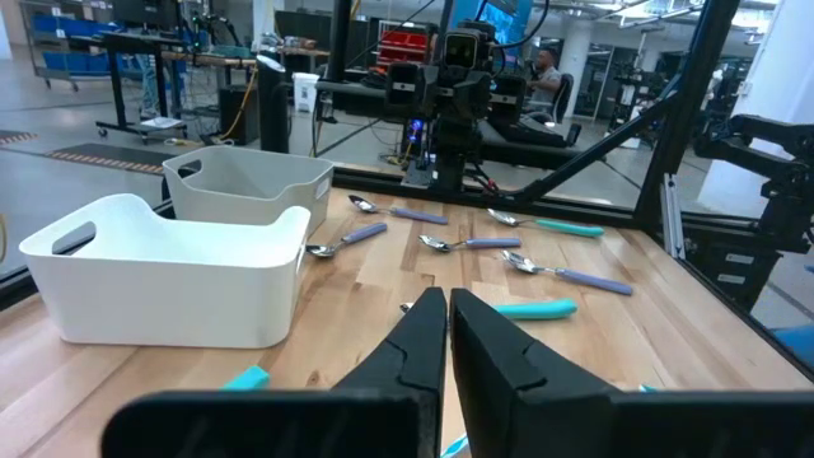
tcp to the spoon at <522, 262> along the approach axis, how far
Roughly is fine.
39 cm.

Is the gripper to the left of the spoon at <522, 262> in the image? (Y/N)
Y.

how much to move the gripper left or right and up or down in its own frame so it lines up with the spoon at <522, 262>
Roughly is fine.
Right 13 cm, down 16 cm.

